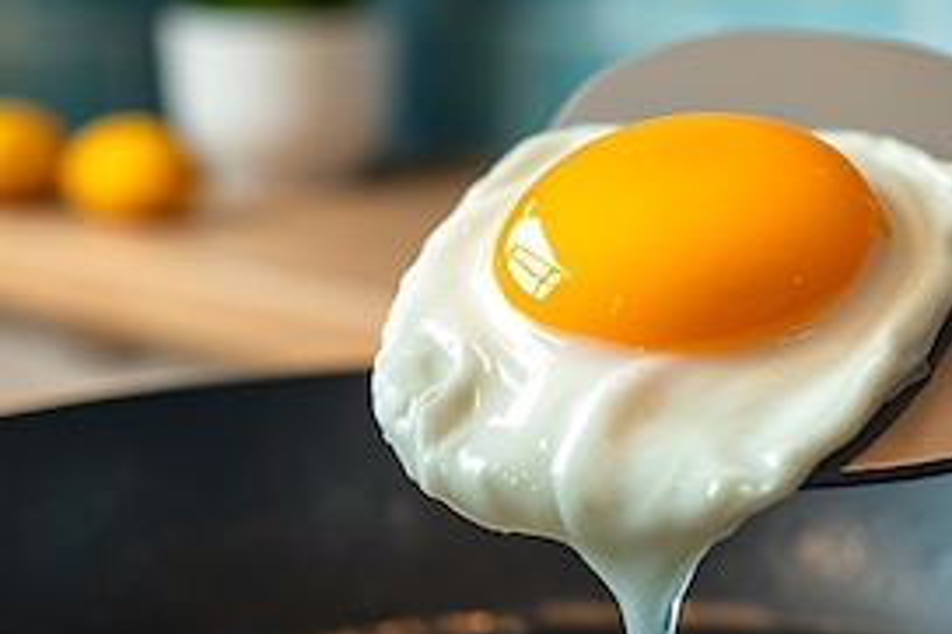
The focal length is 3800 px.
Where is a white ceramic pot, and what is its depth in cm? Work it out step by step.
Location: (278, 92)
Opposite edges: (159, 75), (393, 106)
Span in pixels = √((393 − 159)² + (106 − 75)²) = 236 px
Real span ≈ 12.3 cm
Distance = focal length × real span / span in pixels = 3800 × 12.3 / 236 = 198.1 cm
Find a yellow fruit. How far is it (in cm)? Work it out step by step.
Location: (127, 166)
Opposite edges: (61, 162), (197, 173)
Span in pixels = √((197 − 61)² + (173 − 162)²) = 136 px
Real span ≈ 6.6 cm
Distance = focal length × real span / span in pixels = 3800 × 6.6 / 136 = 184.4 cm
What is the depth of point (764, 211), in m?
1.177
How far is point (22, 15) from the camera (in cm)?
207.7
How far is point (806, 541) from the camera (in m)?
1.322
